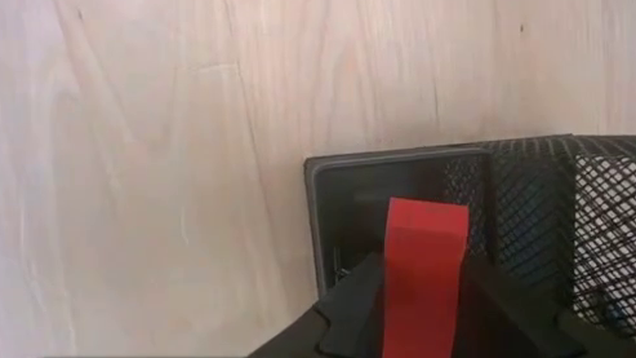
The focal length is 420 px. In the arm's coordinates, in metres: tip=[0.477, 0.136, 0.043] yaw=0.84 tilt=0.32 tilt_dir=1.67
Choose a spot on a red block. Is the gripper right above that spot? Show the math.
Red block: pixel (409, 312)
Spot straight below the gripper: (415, 281)
Gap right in the image ≈ -0.004 m
Gap up in the image ≈ -0.006 m
Image right, in the arm's axes = (cos(yaw), sin(yaw)) = (cos(0.84), sin(0.84)) = (0.667, 0.745)
Image up, in the arm's axes = (-sin(yaw), cos(yaw)) = (-0.745, 0.667)
Move = gap right × image right + gap up × image up = -0.004 × (0.667, 0.745) + (-0.006) × (-0.745, 0.667) = (0.002, -0.007) m
New position = tip + move = (0.477, 0.136) + (0.002, -0.007) = (0.479, 0.129) m
Length of the move = √(0.002² + (-0.007)²) = 0.007 m
Lined up (within 0.02 m)? 0.007 < 0.02, so yes
